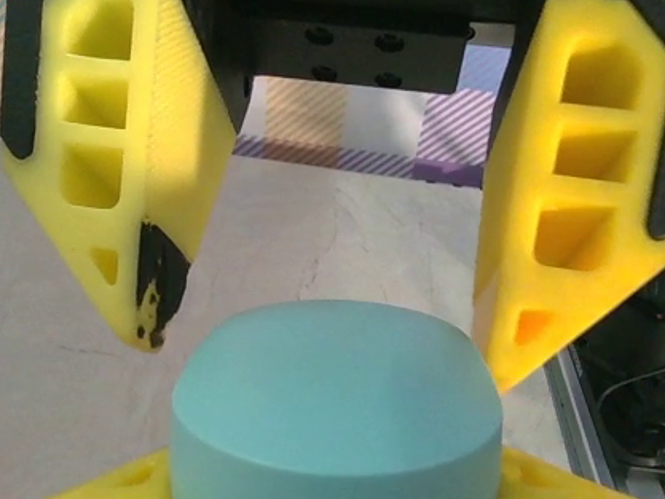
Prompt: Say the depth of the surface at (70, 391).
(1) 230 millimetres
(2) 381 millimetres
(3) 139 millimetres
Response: 2

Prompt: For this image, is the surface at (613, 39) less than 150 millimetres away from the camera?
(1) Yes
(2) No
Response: 1

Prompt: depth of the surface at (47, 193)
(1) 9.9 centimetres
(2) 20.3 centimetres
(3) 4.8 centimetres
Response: 1

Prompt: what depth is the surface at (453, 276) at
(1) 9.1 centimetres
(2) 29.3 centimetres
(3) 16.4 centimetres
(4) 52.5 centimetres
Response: 4

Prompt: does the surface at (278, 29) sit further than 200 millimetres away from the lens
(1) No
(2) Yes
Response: 1

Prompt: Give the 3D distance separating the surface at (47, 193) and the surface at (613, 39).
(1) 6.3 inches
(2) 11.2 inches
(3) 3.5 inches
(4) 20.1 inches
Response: 3

